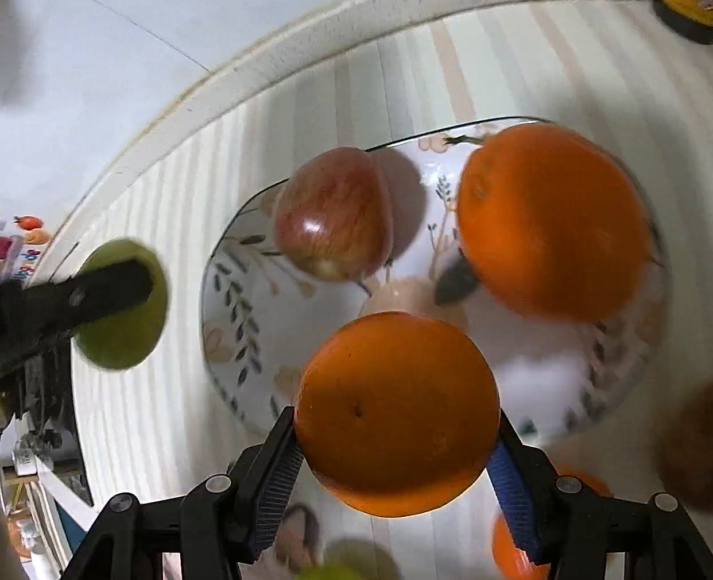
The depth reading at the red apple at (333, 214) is 15.2cm.
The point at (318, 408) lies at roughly 8.8cm from the camera.
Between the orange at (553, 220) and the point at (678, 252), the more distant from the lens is the point at (678, 252).
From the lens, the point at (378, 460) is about 7.9cm away.
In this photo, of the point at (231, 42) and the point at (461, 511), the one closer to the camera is the point at (461, 511).
